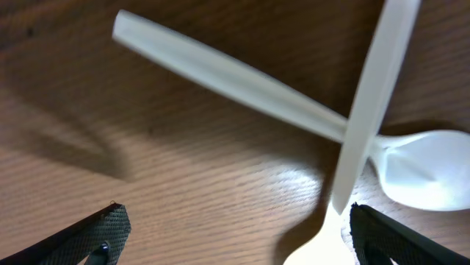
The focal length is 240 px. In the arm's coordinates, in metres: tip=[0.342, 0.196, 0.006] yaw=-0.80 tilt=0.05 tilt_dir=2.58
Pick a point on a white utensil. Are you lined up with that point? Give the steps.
White utensil: pixel (420, 160)
Going straight down, the gripper lands at: (237, 189)
Offset right in the picture ≈ 0.074 m
Offset up in the picture ≈ 0.022 m
Picture right, in the arm's axes = (cos(yaw), sin(yaw)) = (cos(-0.80), sin(-0.80)) = (0.697, -0.717)
Picture up, in the arm's axes = (-sin(yaw), cos(yaw)) = (0.717, 0.697)
Move = offset right * picture right + offset up * picture up = 0.074 * (0.697, -0.717) + 0.022 * (0.717, 0.697) = (0.067, -0.038) m
Goal = tip + move = (0.342, 0.196) + (0.067, -0.038) = (0.409, 0.158) m
Distance to move = sqrt(0.067^2 + (-0.038)^2) = 0.077 m
Lined up (within 0.02 m)? 0.077 >= 0.02, so no
